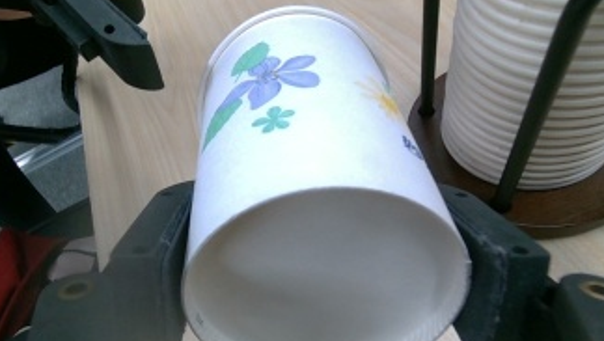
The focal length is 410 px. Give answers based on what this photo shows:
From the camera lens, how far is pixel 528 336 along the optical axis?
6.7 cm

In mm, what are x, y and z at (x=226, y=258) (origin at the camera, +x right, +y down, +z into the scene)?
(-11, 13, 60)

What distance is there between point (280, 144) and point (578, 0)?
85 millimetres

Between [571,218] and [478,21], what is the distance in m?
0.095

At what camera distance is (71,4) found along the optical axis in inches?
4.26

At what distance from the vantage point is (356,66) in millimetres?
89

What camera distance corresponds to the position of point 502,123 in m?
0.161

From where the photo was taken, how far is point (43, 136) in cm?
115.6

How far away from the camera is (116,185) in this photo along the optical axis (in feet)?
0.845

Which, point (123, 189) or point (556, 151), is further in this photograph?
point (123, 189)

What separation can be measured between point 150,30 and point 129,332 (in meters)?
0.344

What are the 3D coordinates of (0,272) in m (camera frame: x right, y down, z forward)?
(-0.210, 0.071, 0.263)

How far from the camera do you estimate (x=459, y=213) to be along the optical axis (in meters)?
0.077

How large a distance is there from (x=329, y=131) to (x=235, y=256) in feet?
0.079

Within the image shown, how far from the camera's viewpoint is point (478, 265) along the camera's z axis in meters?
0.070

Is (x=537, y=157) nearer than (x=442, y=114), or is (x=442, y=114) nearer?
(x=537, y=157)

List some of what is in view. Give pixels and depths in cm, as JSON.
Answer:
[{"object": "flowered paper cup", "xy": [317, 215], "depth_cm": 5.7}]

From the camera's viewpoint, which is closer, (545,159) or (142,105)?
(545,159)
